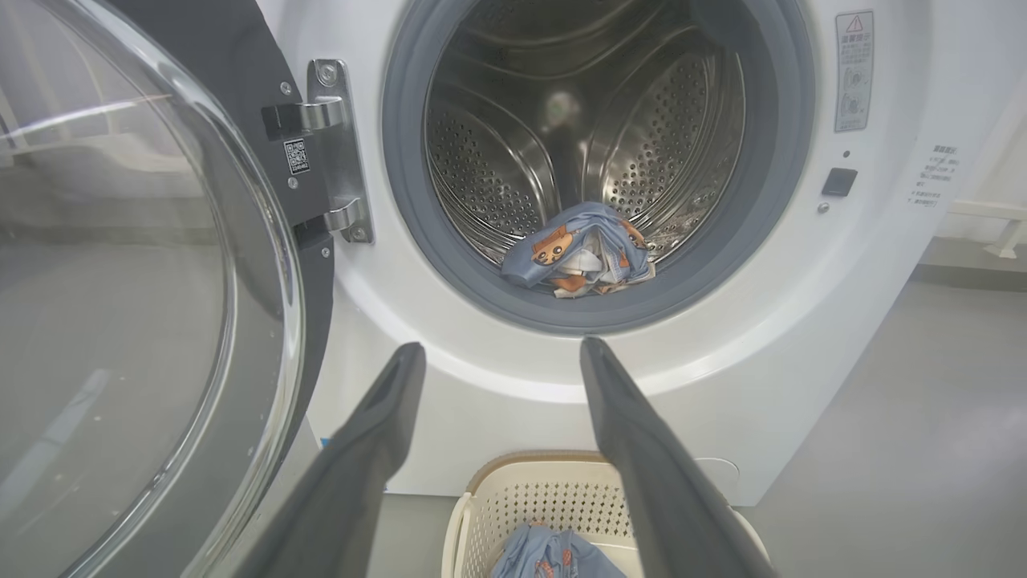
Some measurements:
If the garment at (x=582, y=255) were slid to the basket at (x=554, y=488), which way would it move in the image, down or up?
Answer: down
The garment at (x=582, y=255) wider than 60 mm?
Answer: yes
